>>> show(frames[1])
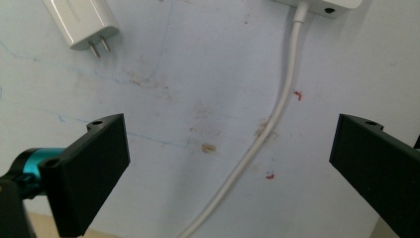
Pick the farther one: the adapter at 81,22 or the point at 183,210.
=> the point at 183,210
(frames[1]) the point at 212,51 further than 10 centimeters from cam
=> yes
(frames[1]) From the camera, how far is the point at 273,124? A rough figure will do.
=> 23 centimeters
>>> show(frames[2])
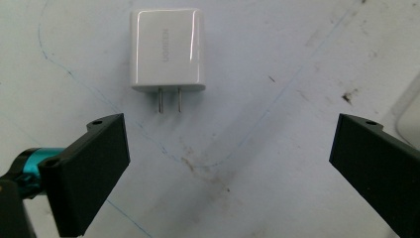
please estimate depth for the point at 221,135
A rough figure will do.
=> 16 centimeters
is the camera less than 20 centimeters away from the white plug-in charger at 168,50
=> yes
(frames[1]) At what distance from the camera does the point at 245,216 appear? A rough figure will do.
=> 26 centimeters
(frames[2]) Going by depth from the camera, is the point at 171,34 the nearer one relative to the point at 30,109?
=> yes
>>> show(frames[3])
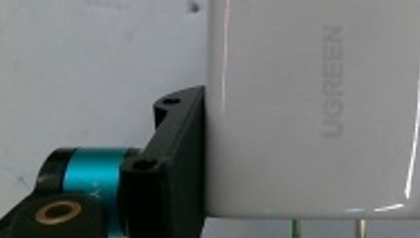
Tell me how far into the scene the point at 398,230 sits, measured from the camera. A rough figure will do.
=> 16 centimeters
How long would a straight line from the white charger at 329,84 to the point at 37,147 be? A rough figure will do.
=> 15 centimeters
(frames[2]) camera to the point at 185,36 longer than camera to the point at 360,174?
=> yes
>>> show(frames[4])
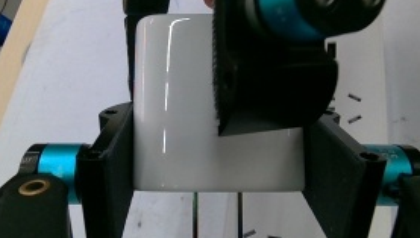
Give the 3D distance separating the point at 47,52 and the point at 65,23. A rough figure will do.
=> 4 centimeters
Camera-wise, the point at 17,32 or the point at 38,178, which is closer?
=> the point at 38,178
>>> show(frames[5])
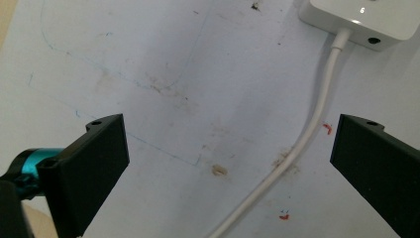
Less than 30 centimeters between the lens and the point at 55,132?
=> yes
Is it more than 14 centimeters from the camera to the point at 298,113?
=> yes
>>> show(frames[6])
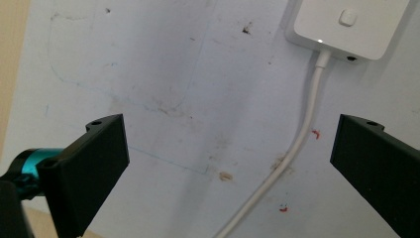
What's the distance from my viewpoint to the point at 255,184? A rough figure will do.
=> 25 centimeters
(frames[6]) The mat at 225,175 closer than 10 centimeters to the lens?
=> no
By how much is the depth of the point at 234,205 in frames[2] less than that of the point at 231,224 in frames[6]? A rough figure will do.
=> 11 centimeters
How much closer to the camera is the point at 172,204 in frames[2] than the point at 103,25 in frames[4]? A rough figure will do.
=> 20 centimeters
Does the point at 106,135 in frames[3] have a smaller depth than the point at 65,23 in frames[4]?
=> yes
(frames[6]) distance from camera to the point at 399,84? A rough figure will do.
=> 22 centimeters
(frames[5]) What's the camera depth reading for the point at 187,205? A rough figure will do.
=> 23 centimeters
